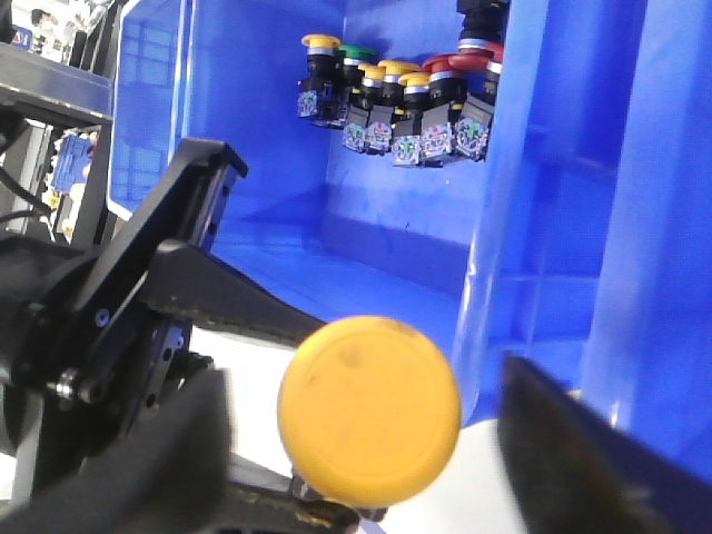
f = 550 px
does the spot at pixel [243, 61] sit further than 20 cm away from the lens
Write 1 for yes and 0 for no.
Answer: 1
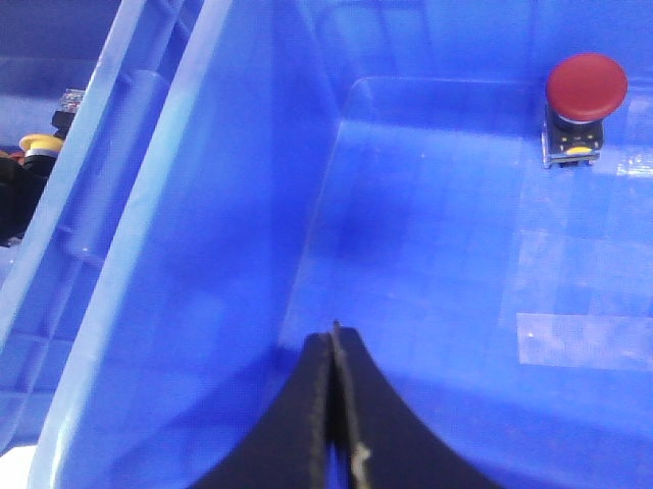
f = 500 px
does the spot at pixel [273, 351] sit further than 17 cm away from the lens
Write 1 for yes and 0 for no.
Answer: 1
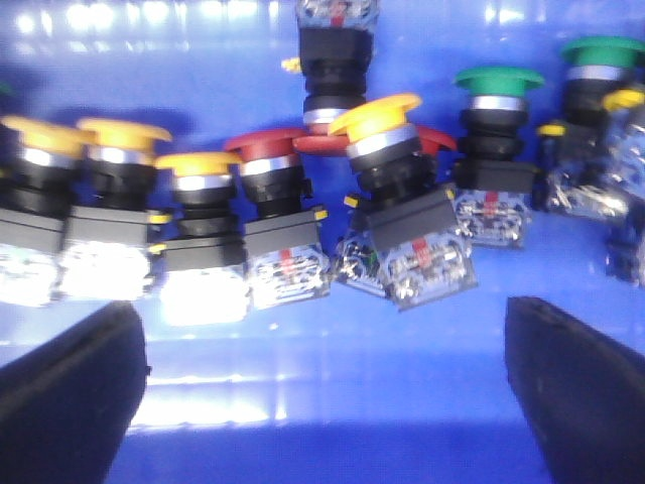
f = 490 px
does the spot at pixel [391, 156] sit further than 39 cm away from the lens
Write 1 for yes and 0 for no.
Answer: 0
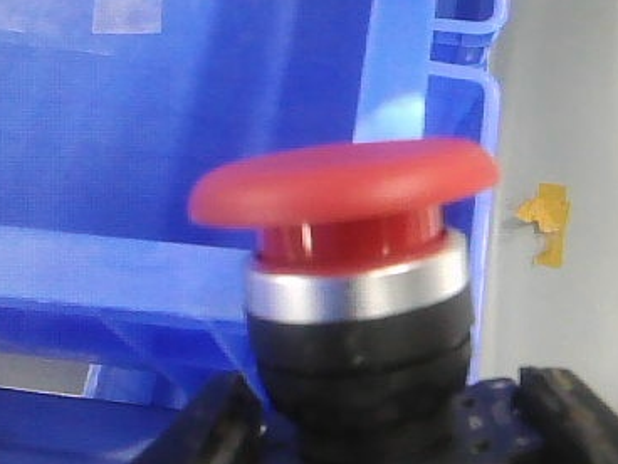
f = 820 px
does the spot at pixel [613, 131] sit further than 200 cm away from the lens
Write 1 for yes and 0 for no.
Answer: 0
